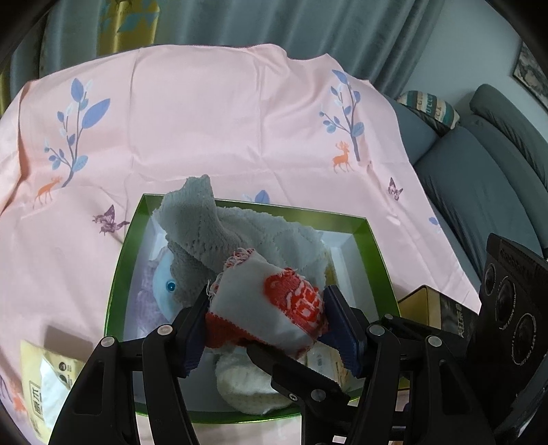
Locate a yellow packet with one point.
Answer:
(36,377)

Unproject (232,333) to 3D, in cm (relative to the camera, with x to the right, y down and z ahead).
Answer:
(-1.8, 4.6, 8.8)

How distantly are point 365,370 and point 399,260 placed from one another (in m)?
0.329

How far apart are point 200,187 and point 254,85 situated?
1.109ft

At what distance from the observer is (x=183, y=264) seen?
0.111 meters

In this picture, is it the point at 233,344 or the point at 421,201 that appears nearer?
the point at 233,344

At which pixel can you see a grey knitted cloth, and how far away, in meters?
(205, 233), 0.105 meters

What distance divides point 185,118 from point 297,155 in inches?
8.98

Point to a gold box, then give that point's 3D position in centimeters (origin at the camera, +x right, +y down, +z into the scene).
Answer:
(428, 308), at (16.6, 7.9, 16.9)

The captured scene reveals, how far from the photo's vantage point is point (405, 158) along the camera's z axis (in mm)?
492

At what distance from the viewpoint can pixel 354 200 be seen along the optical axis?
382 mm

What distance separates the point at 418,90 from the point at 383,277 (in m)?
1.312

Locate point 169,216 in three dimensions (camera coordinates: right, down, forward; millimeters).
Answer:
(-55, -9, 103)

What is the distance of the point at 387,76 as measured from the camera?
0.789 metres

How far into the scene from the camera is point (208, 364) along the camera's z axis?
0.551 feet

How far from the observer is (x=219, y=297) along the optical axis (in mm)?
90

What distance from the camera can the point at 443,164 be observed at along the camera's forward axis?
1.803 ft

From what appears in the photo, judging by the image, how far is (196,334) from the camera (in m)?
0.078

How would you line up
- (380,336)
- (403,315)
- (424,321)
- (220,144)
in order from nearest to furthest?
(380,336) < (424,321) < (403,315) < (220,144)

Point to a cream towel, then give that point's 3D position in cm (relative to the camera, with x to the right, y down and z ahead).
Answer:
(246, 380), at (-1.8, 10.5, 12.4)

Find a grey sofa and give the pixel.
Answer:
(479, 178)

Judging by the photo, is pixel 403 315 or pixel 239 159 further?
pixel 239 159

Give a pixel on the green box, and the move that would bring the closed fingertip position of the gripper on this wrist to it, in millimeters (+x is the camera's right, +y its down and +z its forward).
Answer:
(121,260), offset (-124, -13, 12)
